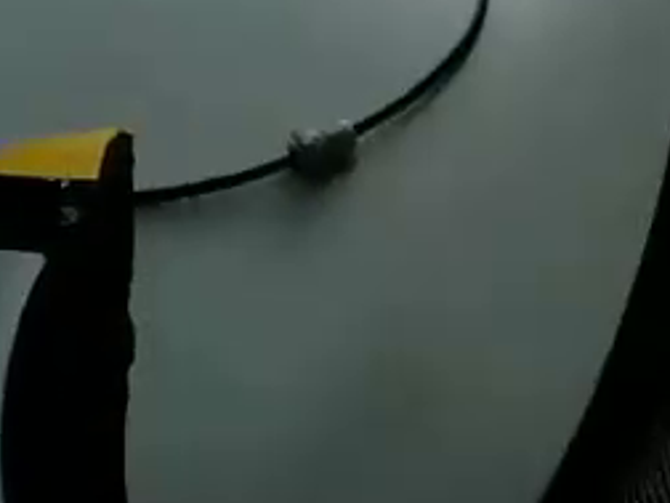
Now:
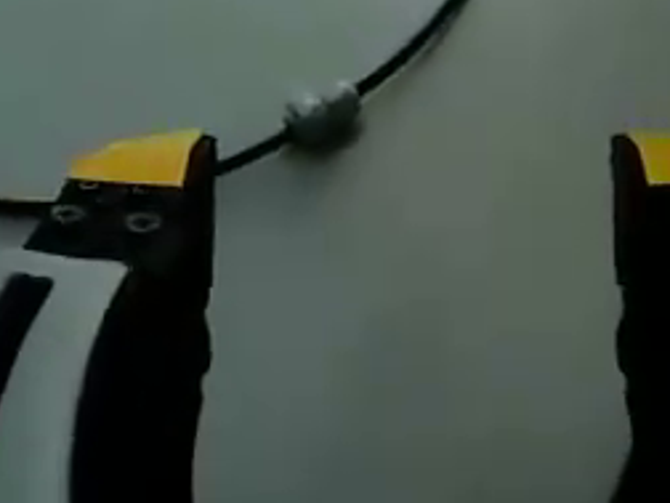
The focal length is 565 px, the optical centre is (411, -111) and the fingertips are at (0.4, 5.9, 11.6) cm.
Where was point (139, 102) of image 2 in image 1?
[143, 113]
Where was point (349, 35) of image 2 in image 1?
[353, 83]
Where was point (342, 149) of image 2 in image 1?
[337, 179]
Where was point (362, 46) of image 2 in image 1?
[364, 93]
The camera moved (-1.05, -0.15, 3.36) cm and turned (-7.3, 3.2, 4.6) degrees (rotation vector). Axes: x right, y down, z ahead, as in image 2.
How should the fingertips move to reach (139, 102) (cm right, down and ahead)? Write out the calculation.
In image 1: (143, 113)
Lens distortion: too large to triangulate
Estimated depth: about 23.4 cm
Right of the camera: about -13.0 cm
Down from the camera: about 10.2 cm
From the fingertips = (right, down, depth) - fingertips = (-13.0, 10.2, 23.4) - (0.4, 5.9, 11.6) = (-13.4, 4.3, 11.8) cm
Between the fingers? no
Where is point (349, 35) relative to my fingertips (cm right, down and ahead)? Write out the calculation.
In image 1: (353, 83)
Lens distortion: too large to triangulate
Estimated depth: about 27.4 cm
Right of the camera: about -3.1 cm
Down from the camera: about 7.3 cm
From the fingertips = (right, down, depth) - fingertips = (-3.1, 7.3, 27.4) - (0.4, 5.9, 11.6) = (-3.5, 1.4, 15.8) cm
Between the fingers? no
